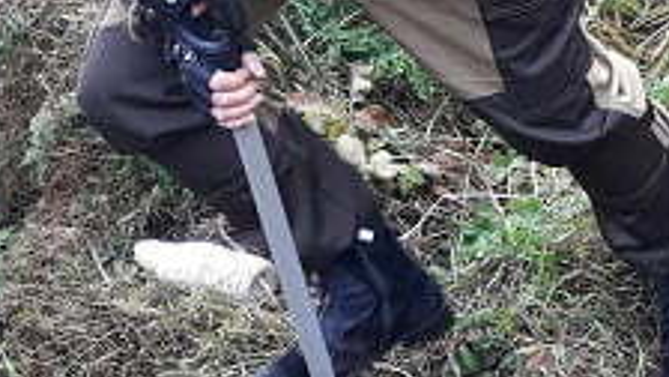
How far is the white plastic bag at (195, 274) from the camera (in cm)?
331.8
